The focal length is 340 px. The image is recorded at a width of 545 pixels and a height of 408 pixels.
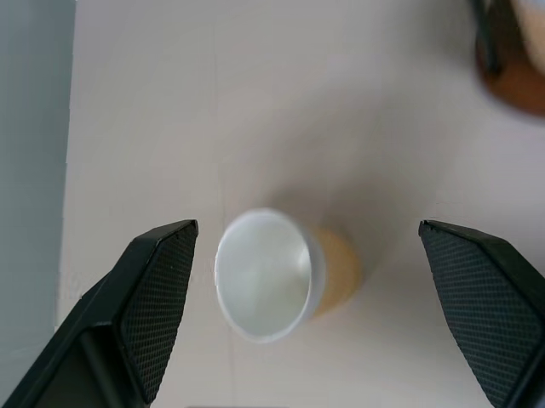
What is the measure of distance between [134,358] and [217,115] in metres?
0.333

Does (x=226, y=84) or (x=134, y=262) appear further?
(x=226, y=84)

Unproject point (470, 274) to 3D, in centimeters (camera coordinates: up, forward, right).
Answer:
(-1.6, 7.8, 4.6)

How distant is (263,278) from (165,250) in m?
0.163

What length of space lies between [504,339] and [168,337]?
7.2 centimetres

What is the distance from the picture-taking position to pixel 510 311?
0.214ft

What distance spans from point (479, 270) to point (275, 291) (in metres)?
0.167

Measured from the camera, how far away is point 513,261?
0.231ft

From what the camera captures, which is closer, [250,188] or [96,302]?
[96,302]

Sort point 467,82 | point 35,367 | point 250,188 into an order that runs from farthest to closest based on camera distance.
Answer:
point 250,188
point 467,82
point 35,367

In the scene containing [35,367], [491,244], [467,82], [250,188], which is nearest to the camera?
[35,367]

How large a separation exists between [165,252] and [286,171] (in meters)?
0.232

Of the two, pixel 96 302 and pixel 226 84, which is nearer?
pixel 96 302

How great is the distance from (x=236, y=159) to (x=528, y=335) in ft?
0.993

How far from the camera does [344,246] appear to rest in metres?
0.240

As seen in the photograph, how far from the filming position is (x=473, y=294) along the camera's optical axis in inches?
3.00

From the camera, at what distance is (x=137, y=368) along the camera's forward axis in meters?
0.064

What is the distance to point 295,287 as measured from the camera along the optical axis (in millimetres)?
246

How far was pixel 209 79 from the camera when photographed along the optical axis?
0.384 metres

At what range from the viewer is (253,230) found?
0.213 metres

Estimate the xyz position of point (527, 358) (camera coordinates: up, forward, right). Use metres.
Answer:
(-0.029, 0.063, 0.048)

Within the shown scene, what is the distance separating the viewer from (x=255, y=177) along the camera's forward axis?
0.324 metres

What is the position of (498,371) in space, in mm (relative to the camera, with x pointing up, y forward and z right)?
(-34, 69, 47)
